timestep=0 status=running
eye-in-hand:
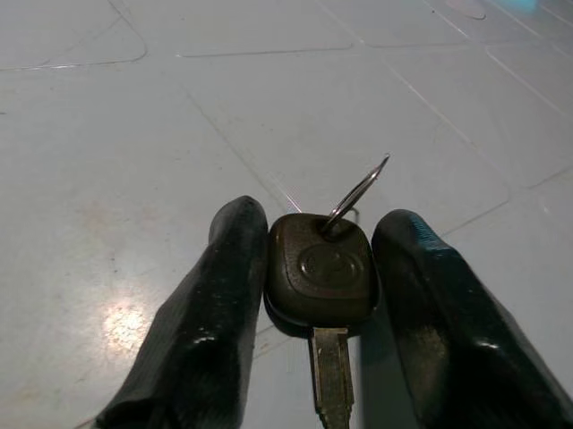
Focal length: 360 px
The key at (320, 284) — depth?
roughly 9.7 centimetres
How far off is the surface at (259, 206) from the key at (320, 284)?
roughly 3.1 centimetres
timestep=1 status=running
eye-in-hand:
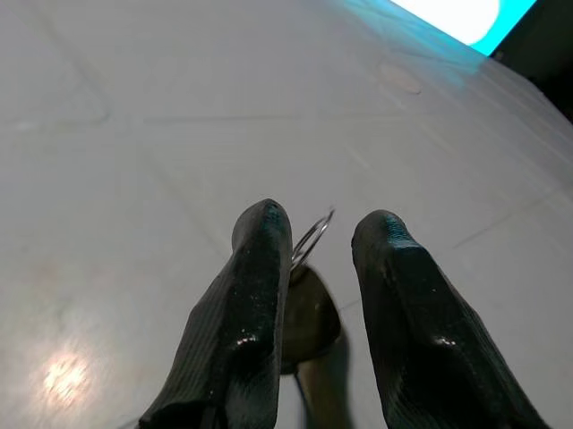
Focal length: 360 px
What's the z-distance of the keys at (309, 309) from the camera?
roughly 12.0 centimetres
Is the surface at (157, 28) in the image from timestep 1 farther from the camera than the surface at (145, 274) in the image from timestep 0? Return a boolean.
true
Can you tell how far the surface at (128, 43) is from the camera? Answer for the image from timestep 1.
roughly 18.5 centimetres
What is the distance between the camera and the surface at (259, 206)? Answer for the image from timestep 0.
roughly 11.0 centimetres
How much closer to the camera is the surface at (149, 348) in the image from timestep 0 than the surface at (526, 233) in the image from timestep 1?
17.6 centimetres
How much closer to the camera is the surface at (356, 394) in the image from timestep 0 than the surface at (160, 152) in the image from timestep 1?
5.7 centimetres
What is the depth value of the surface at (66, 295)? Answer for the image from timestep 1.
roughly 9.8 centimetres
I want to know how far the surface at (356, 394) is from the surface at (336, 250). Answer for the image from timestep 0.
roughly 3.7 centimetres
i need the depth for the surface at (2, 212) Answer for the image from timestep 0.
roughly 9.0 centimetres
